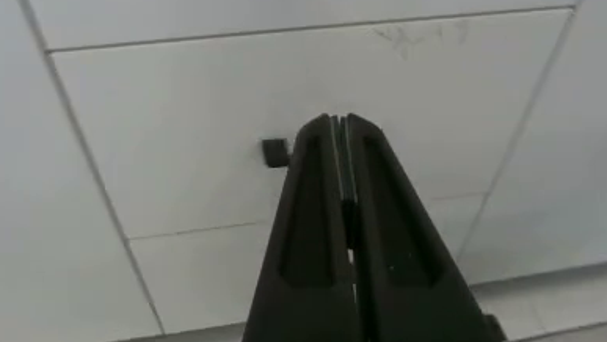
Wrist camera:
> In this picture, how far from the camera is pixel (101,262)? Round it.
Pixel (101,262) sits about 45 centimetres away.
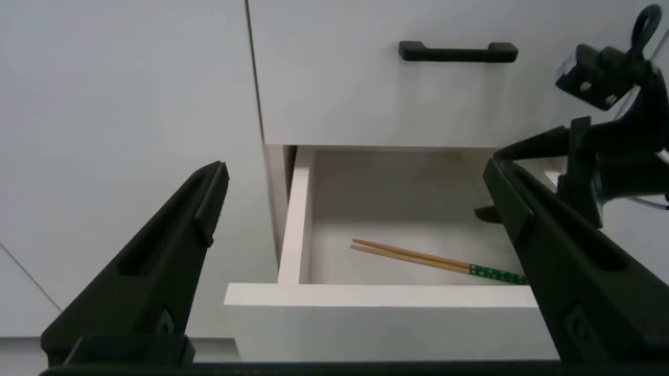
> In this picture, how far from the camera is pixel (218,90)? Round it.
Pixel (218,90) sits about 31 centimetres away.
